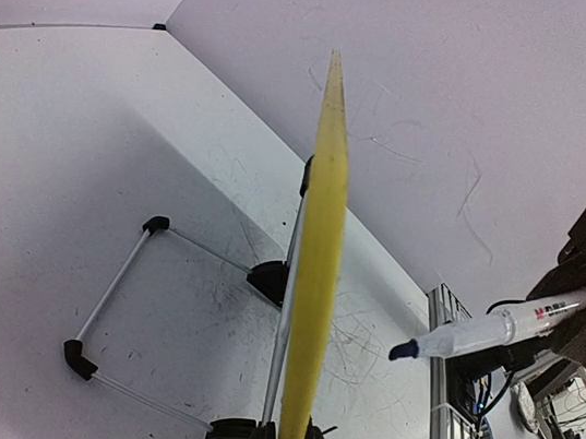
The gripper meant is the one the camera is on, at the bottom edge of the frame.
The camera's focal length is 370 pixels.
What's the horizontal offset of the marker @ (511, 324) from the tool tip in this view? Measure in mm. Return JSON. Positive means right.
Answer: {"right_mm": 56}
